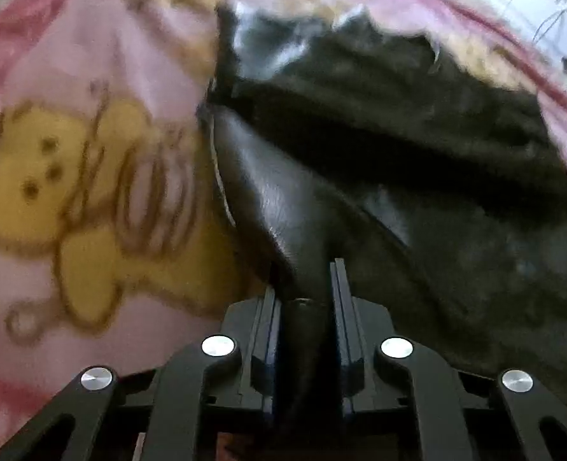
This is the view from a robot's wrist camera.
From where this photo was taken, how far away is point 534,250 in centimeters? Leave out the unit.
30.3
Guess how far the pink teddy-bear blanket near 7,167 is from the lens. Use centimeters. Leave out the unit. It may not be in the frame, in which case answer "can't see it".
21.6
Compute the depth of point 88,105 in camera coordinates. Use centimeters. Leave out the unit.
27.6
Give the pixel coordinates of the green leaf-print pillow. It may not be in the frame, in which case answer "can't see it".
can't see it
Where in the image do you see the black leather jacket, and how far from the camera (in centimeters)? It may not be in the frame, in which case answer "can't see it".
433,153, 31.5 cm
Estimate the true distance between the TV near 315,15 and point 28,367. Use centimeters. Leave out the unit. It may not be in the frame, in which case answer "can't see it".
can't see it
